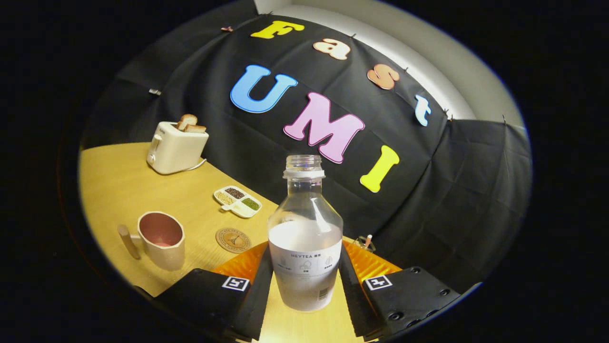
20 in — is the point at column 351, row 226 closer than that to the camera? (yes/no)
No

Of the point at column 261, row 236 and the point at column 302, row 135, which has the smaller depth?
The point at column 261, row 236

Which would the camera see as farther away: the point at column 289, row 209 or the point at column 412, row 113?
The point at column 412, row 113

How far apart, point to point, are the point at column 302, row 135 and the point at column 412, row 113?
29.5 in

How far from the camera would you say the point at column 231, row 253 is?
10.5 in

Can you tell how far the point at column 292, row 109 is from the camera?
27.4 in

